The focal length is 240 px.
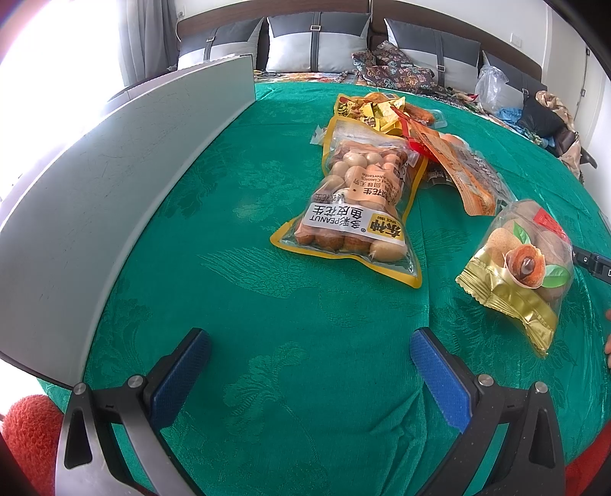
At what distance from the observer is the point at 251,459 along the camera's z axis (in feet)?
0.26

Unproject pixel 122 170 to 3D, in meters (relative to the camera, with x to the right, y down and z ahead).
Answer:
(-0.141, -0.069, 0.126)

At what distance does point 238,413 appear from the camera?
0.303 feet

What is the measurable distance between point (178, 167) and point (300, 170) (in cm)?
12.6

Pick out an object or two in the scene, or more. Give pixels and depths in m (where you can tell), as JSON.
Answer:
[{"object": "yellow-edged peanut bag", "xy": [355, 202], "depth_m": 0.142}, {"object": "long grey panel", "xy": [96, 198]}, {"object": "green cloth", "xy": [229, 267], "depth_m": 0.141}, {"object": "orange bag", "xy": [462, 172], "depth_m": 0.158}]

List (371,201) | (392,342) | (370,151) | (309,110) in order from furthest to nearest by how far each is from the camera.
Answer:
(309,110) → (370,151) → (371,201) → (392,342)

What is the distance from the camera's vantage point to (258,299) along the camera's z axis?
5.05 inches

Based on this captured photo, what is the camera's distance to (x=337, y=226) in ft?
0.46

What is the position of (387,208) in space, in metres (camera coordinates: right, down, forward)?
(0.051, -0.035, 0.143)

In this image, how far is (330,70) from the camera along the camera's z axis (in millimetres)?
920

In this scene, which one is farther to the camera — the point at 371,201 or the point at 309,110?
the point at 309,110

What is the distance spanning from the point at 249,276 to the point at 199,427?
91mm

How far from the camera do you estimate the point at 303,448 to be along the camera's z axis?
0.08m

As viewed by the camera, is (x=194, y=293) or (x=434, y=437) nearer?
(x=434, y=437)

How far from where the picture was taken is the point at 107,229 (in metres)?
0.12

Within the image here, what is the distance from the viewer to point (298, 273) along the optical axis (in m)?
0.14

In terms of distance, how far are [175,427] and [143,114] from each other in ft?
0.73
